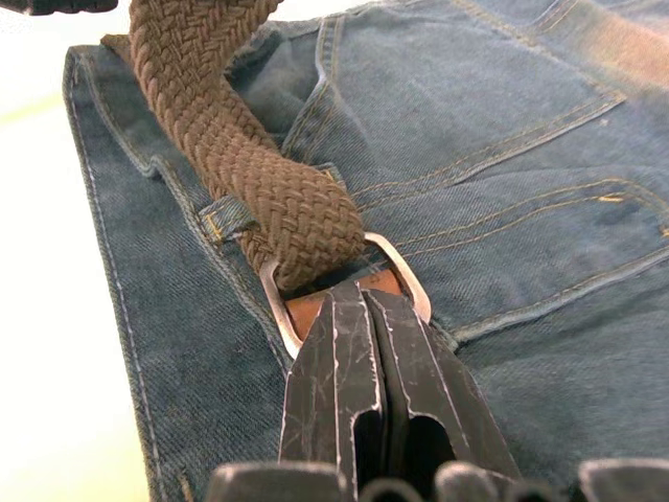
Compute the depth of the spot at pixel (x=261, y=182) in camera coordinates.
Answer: 11.6 centimeters
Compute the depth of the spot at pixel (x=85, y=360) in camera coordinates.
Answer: 12.9 centimeters
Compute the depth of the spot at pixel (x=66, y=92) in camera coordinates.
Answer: 17.6 centimeters
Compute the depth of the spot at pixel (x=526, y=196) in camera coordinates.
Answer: 17.2 centimeters
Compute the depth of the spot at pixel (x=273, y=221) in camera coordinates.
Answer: 11.3 centimeters
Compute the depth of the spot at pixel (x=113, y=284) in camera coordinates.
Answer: 13.6 centimeters
